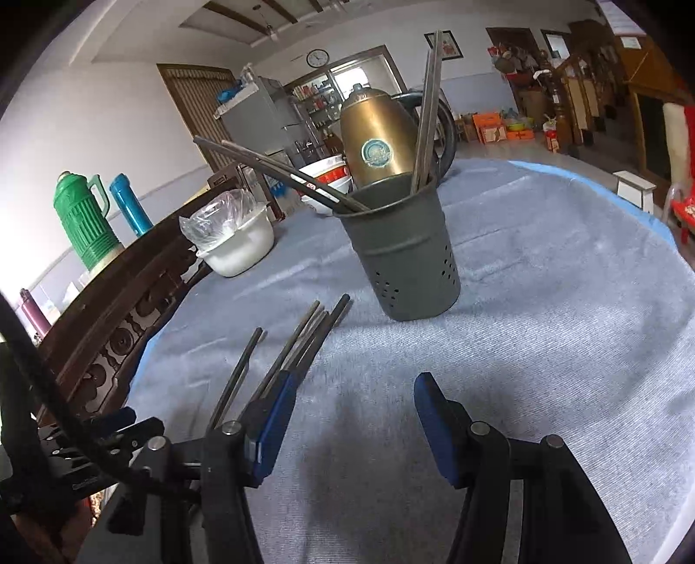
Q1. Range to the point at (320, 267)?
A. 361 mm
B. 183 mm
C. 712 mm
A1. A

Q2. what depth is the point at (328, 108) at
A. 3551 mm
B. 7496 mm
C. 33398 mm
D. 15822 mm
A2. A

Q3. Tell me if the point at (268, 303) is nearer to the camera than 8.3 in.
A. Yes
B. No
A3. B

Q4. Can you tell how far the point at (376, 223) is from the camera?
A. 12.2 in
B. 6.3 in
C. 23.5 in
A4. B

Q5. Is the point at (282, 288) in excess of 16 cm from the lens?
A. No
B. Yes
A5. B

